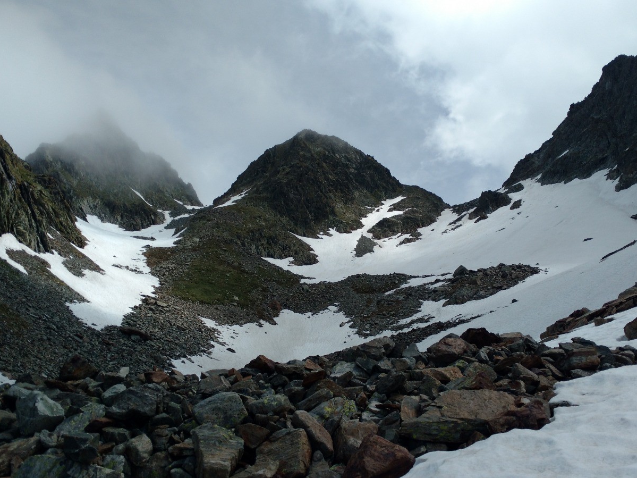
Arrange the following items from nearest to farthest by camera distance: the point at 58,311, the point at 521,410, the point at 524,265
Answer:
the point at 521,410 < the point at 58,311 < the point at 524,265

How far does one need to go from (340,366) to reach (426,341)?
25.1 metres

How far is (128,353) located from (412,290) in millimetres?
41840

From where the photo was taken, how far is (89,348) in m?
30.6

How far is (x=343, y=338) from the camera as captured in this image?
4911 cm

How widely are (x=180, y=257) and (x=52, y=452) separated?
6683cm

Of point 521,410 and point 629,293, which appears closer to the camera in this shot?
point 521,410

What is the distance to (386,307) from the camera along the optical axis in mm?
56365

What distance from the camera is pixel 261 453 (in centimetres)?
900

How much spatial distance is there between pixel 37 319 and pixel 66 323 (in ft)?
7.66

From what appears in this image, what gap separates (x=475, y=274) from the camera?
2273 inches

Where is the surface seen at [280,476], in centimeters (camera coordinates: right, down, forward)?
(-76, 490, 821)

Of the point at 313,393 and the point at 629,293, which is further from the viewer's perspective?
the point at 629,293

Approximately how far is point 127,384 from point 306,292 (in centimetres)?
6071

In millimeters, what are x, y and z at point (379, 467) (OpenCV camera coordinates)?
(1200, 4461, 7680)

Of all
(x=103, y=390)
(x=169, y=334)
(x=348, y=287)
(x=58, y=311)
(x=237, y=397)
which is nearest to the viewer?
(x=237, y=397)

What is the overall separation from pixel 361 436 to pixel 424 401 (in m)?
2.06

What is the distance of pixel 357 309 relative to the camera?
6042cm

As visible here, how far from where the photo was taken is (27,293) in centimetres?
3404

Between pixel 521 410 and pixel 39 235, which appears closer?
pixel 521 410

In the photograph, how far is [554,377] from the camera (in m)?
11.0

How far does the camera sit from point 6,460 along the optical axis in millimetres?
9159

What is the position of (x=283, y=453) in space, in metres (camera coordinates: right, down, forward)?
(-0.74, 4.71, 8.72)
